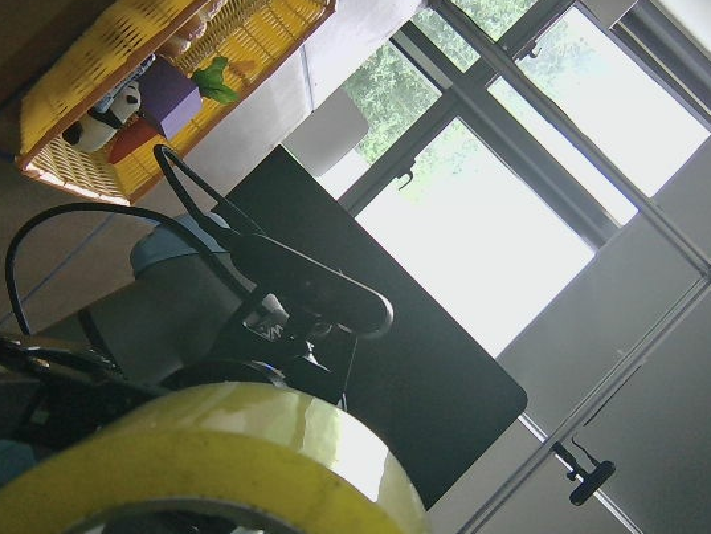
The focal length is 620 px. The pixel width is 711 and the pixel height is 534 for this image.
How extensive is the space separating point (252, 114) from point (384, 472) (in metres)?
1.08

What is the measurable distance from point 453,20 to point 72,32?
3.494 feet

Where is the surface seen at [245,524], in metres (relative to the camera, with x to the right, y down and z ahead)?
(-0.020, 0.046, 0.110)

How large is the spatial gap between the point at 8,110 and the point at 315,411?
0.59m

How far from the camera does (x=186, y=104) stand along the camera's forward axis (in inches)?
28.30

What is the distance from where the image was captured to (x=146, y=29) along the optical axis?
1.889ft

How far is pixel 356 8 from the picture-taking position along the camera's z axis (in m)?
1.14

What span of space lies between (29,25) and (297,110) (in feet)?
2.72

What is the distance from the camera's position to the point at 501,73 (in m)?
1.44

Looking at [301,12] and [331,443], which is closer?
[331,443]

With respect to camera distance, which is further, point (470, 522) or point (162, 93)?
point (470, 522)

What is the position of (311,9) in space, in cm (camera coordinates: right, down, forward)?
(-6.0, -35.1, 84.6)

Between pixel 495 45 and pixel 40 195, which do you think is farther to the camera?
pixel 495 45

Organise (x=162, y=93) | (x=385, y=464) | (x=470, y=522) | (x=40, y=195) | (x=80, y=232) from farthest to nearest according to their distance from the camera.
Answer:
(x=470, y=522) > (x=80, y=232) > (x=40, y=195) > (x=162, y=93) > (x=385, y=464)

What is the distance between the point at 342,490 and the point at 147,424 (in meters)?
0.04

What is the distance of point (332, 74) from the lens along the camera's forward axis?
4.398 ft

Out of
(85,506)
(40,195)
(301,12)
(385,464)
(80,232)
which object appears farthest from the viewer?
(80,232)

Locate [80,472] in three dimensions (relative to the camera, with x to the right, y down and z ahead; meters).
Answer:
(-0.049, 0.037, 0.111)

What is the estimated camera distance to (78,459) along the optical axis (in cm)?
11.2

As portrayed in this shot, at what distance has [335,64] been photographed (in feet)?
4.26

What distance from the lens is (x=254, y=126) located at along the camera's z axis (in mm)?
1206

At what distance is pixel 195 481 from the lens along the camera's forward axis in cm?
10.8

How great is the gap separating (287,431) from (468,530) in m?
1.41
